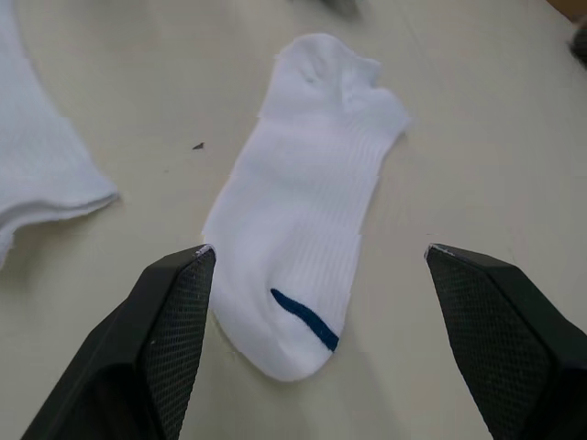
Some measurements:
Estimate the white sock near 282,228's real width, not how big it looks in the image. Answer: roughly 7.5 centimeters
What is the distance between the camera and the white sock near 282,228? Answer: roughly 17.9 centimeters
